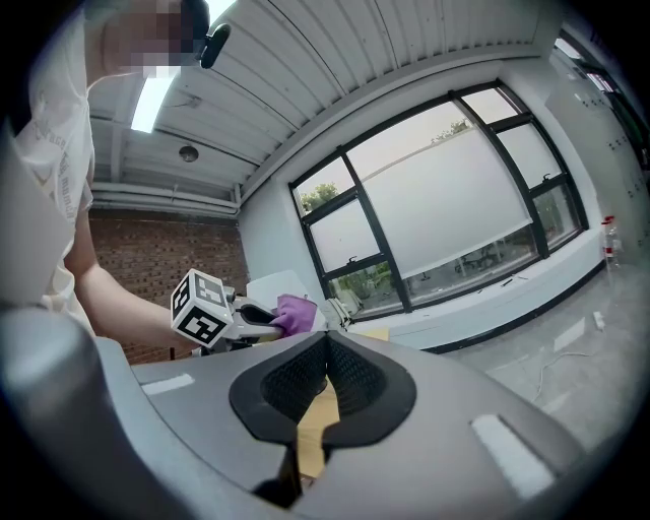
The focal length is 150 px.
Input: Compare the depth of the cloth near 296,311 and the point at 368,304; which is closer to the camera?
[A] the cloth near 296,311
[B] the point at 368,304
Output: A
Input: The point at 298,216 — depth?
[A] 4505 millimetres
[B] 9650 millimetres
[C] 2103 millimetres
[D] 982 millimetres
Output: C
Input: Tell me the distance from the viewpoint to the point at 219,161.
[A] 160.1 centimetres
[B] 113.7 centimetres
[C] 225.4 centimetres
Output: A
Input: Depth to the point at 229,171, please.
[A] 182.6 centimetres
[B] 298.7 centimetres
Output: A
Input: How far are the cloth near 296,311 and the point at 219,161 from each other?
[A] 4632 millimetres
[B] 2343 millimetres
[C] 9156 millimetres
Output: B
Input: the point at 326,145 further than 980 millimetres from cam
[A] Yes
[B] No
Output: A
